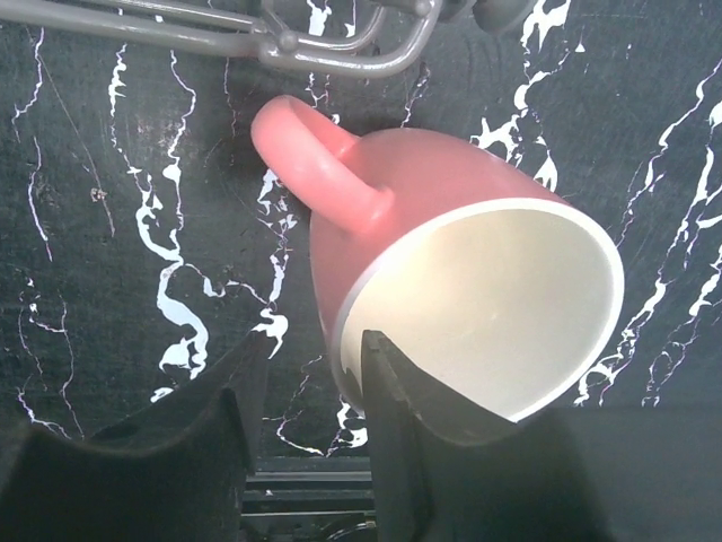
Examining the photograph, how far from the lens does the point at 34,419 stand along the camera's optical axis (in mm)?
243

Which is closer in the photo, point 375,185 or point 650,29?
point 375,185

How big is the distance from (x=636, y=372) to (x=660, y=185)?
0.441ft

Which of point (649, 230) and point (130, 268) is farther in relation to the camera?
point (649, 230)

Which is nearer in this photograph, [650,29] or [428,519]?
[428,519]

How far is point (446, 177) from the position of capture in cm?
13.1

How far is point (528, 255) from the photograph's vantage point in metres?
0.163

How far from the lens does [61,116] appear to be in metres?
0.174

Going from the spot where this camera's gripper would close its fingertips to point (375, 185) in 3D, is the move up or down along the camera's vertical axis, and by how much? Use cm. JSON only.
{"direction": "up", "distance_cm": 4.3}

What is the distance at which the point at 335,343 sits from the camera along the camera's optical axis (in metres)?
0.130

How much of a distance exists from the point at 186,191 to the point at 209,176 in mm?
12

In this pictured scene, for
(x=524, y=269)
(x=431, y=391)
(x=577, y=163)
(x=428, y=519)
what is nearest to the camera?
(x=428, y=519)

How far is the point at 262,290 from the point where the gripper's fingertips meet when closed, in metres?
0.091

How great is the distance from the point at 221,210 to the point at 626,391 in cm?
29.1

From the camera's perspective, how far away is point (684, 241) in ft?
0.913

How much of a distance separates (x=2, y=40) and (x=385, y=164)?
0.139 m

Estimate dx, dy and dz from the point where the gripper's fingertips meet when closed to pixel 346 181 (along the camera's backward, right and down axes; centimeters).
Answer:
(2.0, 1.7, -4.3)

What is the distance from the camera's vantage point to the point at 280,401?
275 mm

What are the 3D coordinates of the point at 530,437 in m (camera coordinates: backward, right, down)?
(-0.041, 0.014, 0.014)

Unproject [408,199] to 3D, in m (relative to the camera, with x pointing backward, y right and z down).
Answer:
(-0.128, 0.012, -0.018)

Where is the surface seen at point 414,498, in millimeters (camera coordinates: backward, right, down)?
(-73, 8, 34)

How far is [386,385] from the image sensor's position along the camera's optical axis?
98 millimetres

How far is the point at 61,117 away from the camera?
0.174 metres

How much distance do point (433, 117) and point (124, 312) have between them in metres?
0.165

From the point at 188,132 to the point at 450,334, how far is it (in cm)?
12.6

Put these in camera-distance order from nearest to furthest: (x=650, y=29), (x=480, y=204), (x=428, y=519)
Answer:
(x=428, y=519) → (x=480, y=204) → (x=650, y=29)

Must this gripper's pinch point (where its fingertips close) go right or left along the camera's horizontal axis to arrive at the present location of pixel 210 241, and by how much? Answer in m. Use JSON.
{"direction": "left", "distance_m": 0.047}
